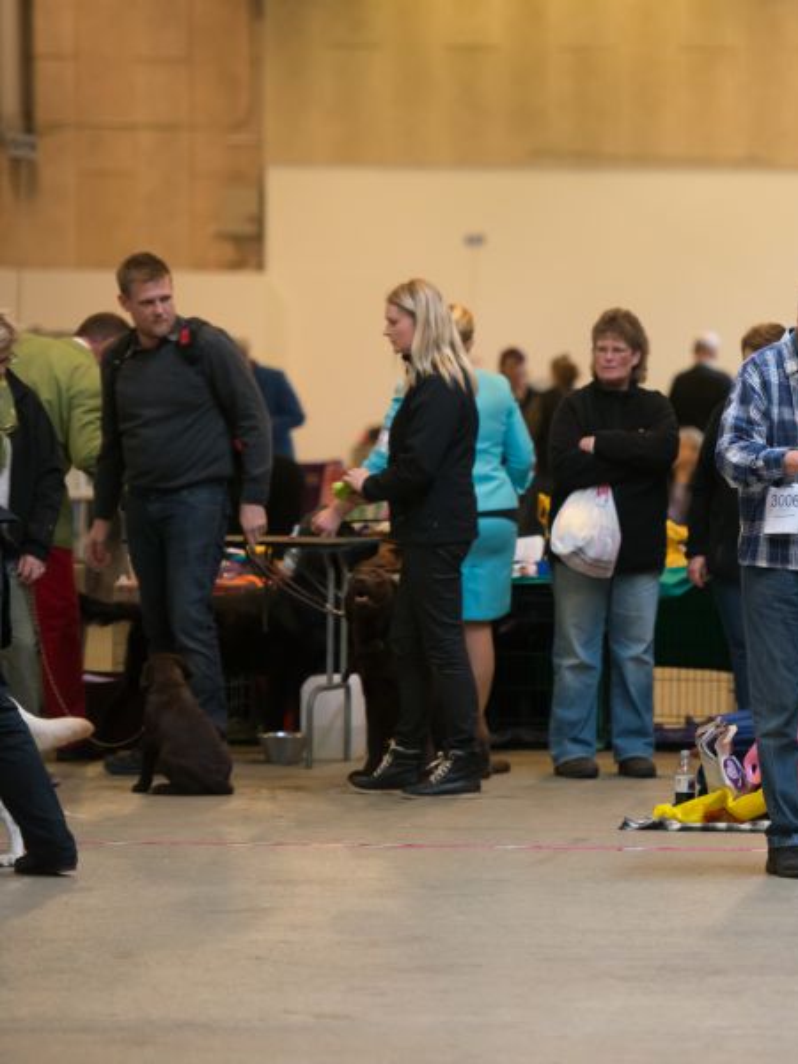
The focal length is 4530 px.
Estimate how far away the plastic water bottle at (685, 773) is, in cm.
1383.0
